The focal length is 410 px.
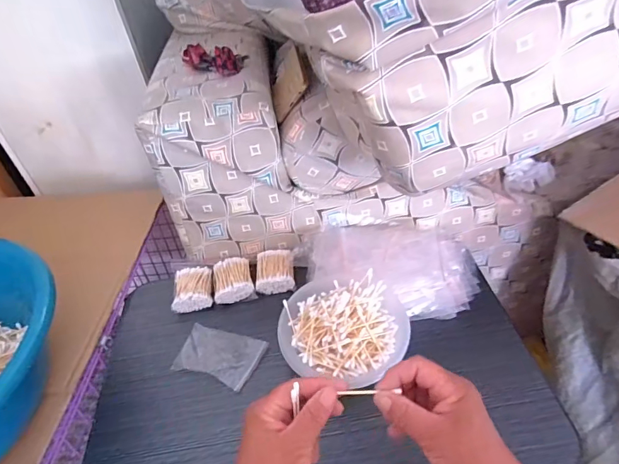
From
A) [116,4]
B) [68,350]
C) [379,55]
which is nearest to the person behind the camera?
[379,55]

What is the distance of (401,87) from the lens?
0.395 metres

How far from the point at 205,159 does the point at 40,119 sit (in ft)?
1.513

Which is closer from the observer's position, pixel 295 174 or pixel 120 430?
pixel 120 430

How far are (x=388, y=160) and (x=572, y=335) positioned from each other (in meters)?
0.475

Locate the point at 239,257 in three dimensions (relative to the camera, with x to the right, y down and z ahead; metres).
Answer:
(-0.120, 0.044, 0.701)

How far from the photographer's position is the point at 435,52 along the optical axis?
375mm

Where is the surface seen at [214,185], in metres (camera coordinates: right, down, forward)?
(-0.140, -0.069, 0.603)

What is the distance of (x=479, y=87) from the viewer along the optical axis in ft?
1.308

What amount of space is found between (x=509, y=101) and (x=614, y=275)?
0.334m

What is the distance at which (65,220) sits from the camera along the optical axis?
81.2 cm

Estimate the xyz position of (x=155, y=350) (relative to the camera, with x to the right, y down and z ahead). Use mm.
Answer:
(-226, 175, 604)

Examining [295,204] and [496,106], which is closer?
[496,106]

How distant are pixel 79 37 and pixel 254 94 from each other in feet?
1.403

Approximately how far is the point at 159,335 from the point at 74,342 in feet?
0.383

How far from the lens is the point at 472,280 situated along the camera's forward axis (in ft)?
2.144

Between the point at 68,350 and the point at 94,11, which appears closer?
the point at 68,350

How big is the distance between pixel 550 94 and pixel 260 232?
0.443m

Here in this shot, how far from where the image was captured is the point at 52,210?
2.730 feet

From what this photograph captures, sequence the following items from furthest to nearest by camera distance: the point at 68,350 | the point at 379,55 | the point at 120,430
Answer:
1. the point at 68,350
2. the point at 120,430
3. the point at 379,55

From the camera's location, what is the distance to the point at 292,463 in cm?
32.0

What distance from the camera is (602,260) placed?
575mm

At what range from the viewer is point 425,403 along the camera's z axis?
14.99 inches
